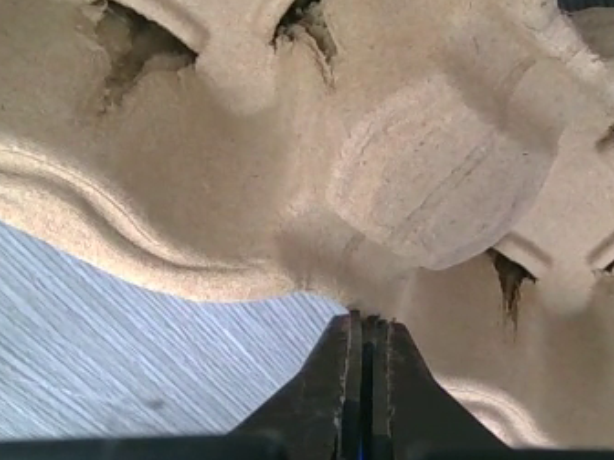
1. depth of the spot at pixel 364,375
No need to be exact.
roughly 0.11 metres
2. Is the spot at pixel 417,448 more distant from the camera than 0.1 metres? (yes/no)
no
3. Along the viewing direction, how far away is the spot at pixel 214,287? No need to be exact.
roughly 0.14 metres
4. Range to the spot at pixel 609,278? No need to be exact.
roughly 0.19 metres
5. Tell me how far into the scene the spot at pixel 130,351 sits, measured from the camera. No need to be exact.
roughly 0.25 metres
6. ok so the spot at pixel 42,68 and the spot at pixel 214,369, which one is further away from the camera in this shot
the spot at pixel 214,369
